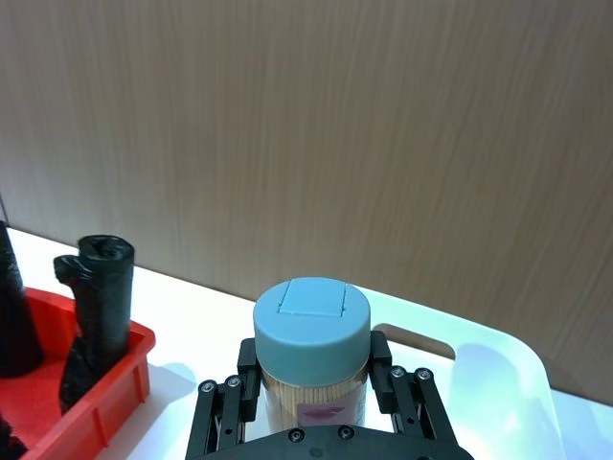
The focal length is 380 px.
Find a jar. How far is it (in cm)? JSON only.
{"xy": [311, 321], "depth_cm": 13.8}
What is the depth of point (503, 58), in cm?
31.0
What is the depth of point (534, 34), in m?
0.30
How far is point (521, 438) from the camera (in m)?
0.28
